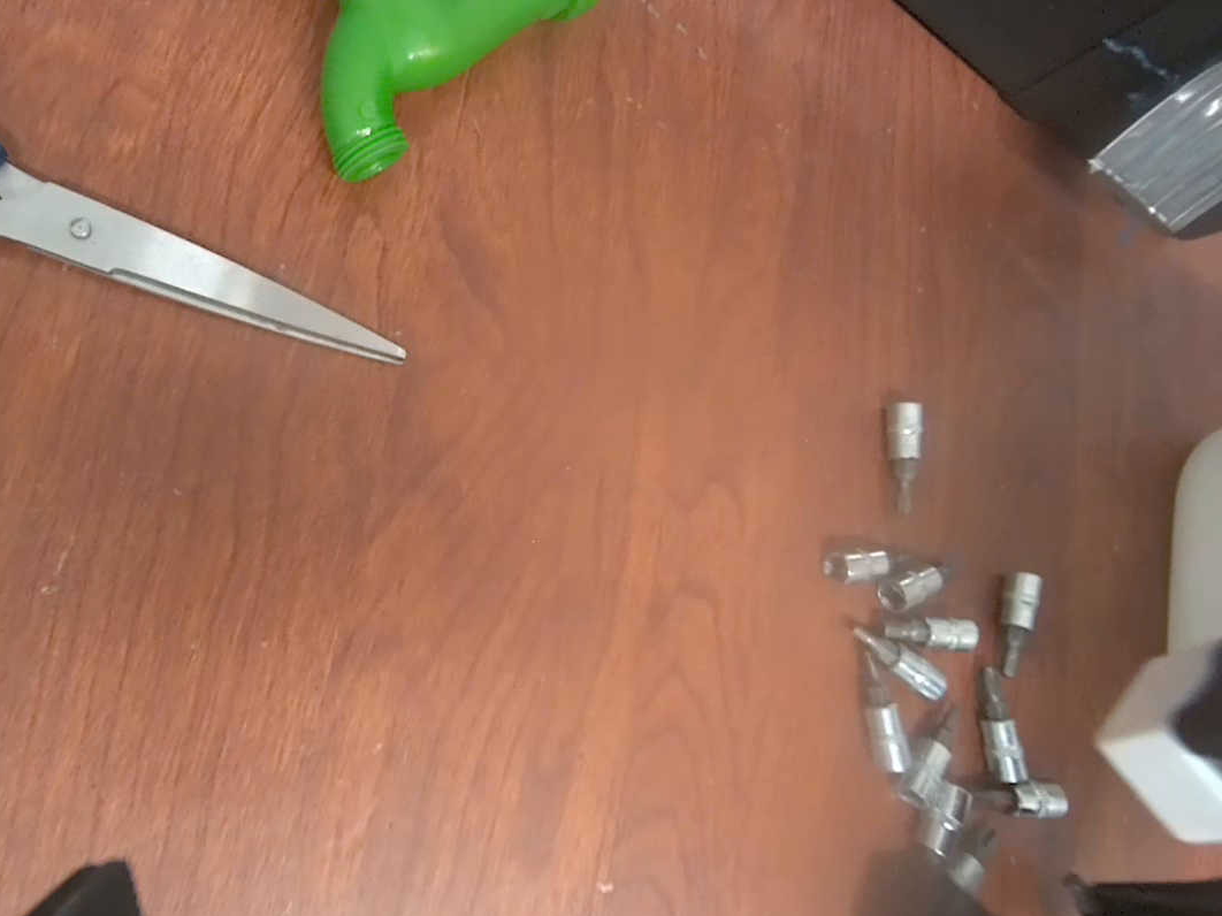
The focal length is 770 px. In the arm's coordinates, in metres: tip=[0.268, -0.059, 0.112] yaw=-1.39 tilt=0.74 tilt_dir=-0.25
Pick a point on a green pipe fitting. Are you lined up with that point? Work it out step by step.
Green pipe fitting: at (426, 17)
Where the gripper would land if lowered vertically: (359, 745)
Offset right in the image ≈ 0.006 m
Offset up in the image ≈ 0.169 m
Image right, in the arm's axes = (cos(yaw), sin(yaw)) = (cos(-1.39), sin(-1.39)) = (0.180, -0.984)
Image up, in the arm's axes = (-sin(yaw), cos(yaw)) = (0.984, 0.180)
Move = offset right · image right + offset up · image up = 0.006 · (0.180, -0.984) + 0.169 · (0.984, 0.180) = (0.167, 0.025) m
Goal = tip + move = (0.268, -0.059) + (0.167, 0.025) = (0.435, -0.034) m
Length of the move = √(0.167² + 0.025²) = 0.169 m
Lined up (within 0.02 m)? 0.169 ≥ 0.02, so no
